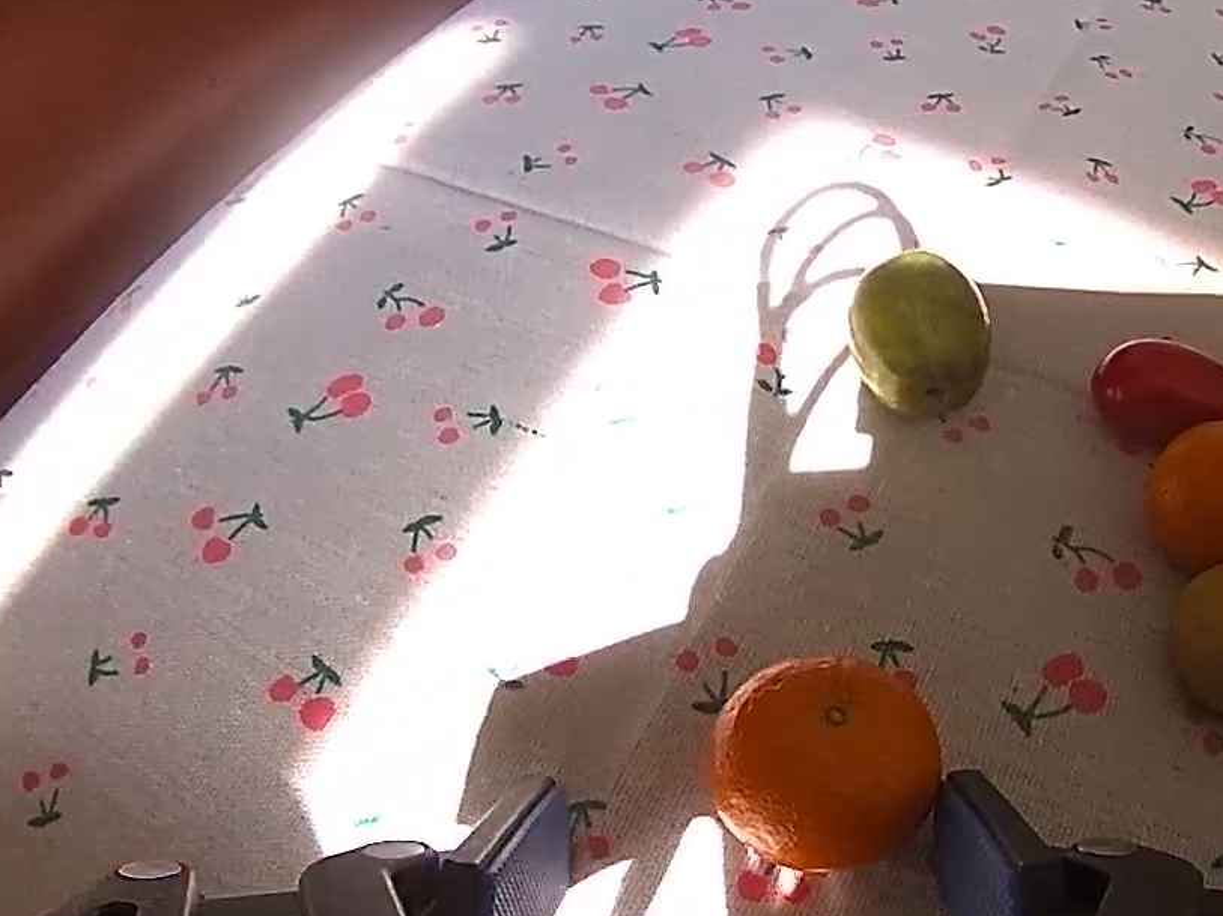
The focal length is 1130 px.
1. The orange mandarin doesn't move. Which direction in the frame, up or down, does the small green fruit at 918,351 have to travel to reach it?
Down.
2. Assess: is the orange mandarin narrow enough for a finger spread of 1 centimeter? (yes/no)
No.
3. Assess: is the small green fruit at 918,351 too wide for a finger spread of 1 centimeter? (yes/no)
Yes.
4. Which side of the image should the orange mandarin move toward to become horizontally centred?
Left.
